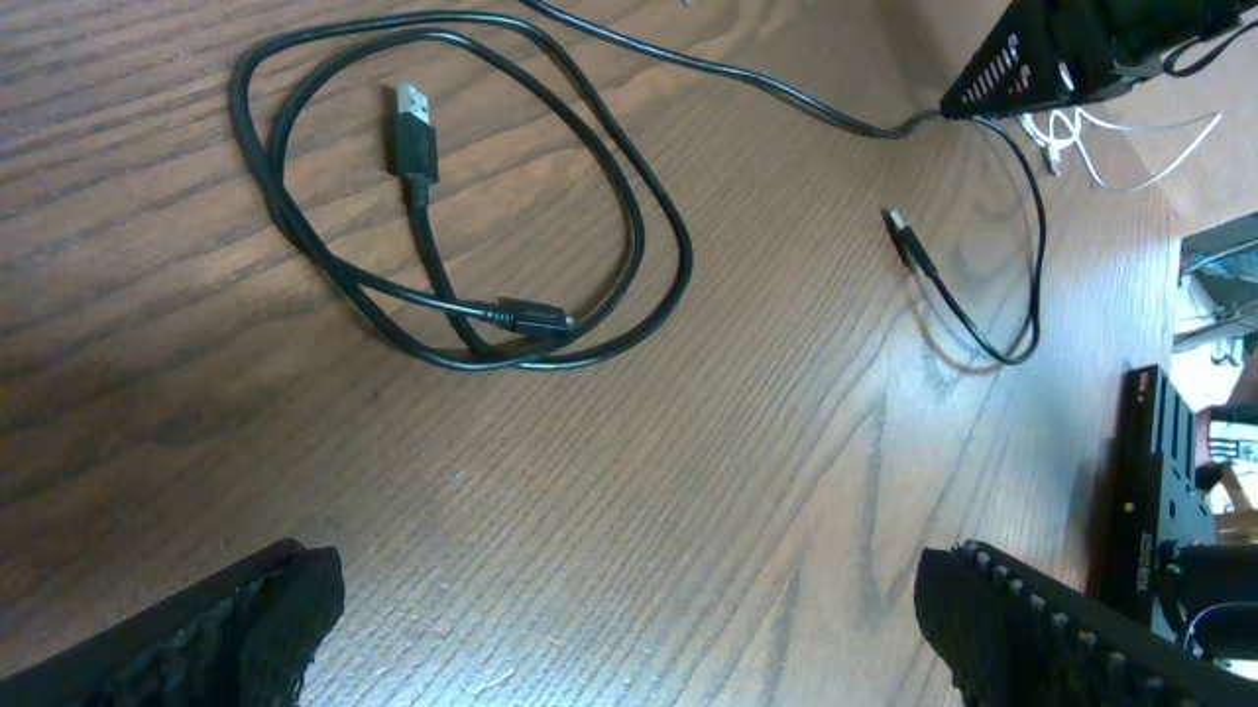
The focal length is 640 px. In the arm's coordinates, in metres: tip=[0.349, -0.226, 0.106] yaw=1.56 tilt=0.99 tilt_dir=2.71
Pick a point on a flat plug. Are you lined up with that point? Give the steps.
Flat plug: at (409, 130)
Spot straight below the gripper: (423, 602)
Offset right in the picture ≈ -0.030 m
Offset up in the picture ≈ 0.148 m
Picture right, in the arm's axes = (cos(yaw), sin(yaw)) = (cos(1.56), sin(1.56)) = (0.011, 1.000)
Picture up, in the arm's axes = (-sin(yaw), cos(yaw)) = (-1.000, 0.011)
Move = offset right · picture right + offset up · picture up = -0.030 · (0.011, 1.000) + 0.148 · (-1.000, 0.011) = (-0.148, -0.028) m
Goal = tip + move = (0.349, -0.226) + (-0.148, -0.028) = (0.201, -0.254) m
Distance to move = √((-0.148)² + (-0.028)²) = 0.151 m
Lined up (within 0.02 m)? 0.151 ≥ 0.02, so no
